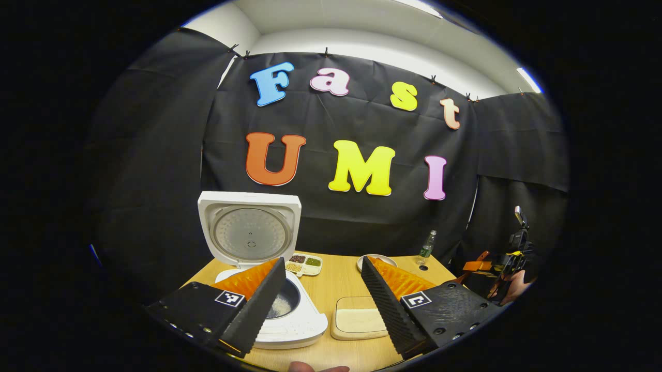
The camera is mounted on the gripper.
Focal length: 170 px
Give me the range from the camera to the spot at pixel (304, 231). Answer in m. Around 0.830 m
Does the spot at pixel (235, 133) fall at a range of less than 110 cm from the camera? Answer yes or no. Yes
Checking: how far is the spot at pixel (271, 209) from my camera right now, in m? Around 0.332 m
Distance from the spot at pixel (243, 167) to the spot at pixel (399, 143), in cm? Around 84.8 cm
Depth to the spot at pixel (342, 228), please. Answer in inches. Around 33.5 in
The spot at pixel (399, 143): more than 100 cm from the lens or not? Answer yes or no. No
